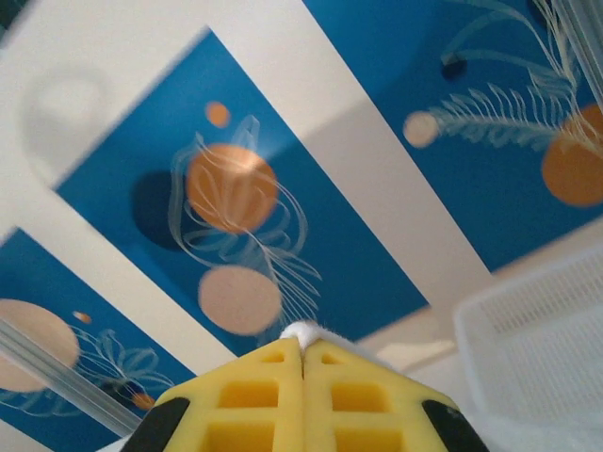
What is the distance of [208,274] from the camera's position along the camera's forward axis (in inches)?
28.53

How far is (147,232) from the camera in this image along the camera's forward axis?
692 millimetres

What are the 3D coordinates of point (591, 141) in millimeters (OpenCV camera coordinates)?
(440, -127, 553)

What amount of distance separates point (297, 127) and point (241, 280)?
31.7 centimetres

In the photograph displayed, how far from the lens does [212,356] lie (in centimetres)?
82.7

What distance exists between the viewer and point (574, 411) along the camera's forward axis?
535 millimetres

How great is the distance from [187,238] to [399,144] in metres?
0.41

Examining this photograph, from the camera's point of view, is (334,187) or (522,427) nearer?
(522,427)

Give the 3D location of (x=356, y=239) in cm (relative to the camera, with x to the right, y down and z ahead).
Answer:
(10.2, 2.4, 66.2)

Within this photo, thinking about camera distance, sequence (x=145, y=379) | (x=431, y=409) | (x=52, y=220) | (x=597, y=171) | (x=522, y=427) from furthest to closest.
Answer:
(x=145, y=379)
(x=52, y=220)
(x=597, y=171)
(x=522, y=427)
(x=431, y=409)

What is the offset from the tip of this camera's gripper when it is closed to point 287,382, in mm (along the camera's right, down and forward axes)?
(-4, -4, -24)

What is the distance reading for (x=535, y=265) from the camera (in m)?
0.66

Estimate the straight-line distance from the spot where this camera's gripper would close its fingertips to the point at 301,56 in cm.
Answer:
52.0

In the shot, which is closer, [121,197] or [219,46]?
[219,46]

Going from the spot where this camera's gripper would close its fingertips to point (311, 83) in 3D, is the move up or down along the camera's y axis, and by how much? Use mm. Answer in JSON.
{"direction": "up", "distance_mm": 246}

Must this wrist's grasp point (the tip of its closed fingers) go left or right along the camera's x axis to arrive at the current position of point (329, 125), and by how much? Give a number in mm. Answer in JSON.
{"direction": "right", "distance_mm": 45}

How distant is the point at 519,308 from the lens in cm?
66.5

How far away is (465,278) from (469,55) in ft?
1.25

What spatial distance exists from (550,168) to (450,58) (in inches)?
9.41

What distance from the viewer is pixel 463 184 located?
59.9 centimetres

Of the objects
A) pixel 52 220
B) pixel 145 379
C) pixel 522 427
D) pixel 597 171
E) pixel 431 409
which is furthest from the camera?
pixel 145 379

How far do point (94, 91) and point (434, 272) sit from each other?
0.65 meters

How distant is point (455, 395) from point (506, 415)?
147mm

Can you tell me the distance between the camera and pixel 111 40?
0.55 metres

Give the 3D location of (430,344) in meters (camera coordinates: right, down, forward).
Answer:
(0.268, 0.243, 0.757)

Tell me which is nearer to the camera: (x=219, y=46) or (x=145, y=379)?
(x=219, y=46)

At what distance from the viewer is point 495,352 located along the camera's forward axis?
66.2cm
